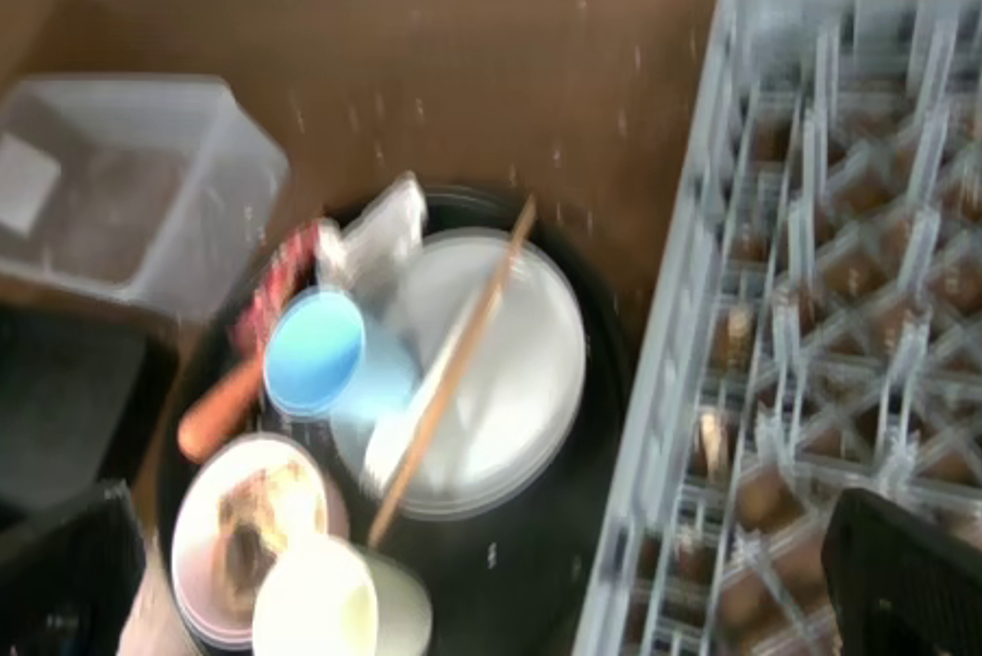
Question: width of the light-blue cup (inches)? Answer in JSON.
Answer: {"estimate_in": 3.8}

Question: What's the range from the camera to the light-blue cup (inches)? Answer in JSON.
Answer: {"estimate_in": 16.8}

